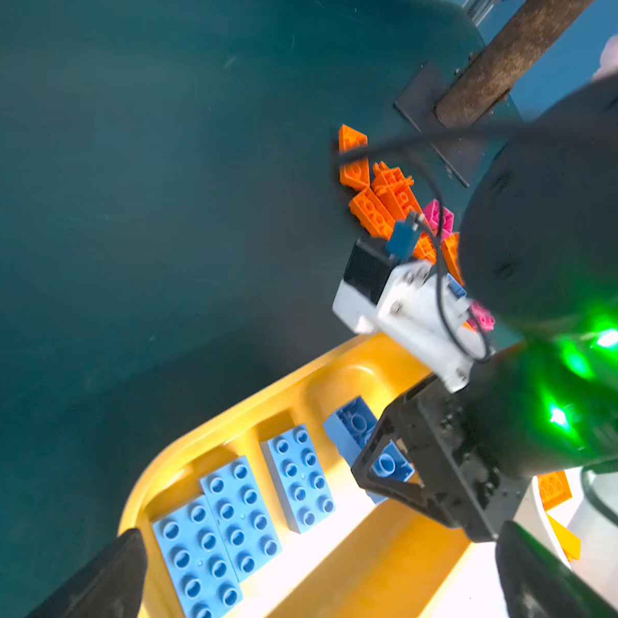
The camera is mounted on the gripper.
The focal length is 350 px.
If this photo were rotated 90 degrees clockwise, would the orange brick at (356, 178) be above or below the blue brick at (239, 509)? Below.
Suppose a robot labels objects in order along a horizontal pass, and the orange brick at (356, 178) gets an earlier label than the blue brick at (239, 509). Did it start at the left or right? Right.
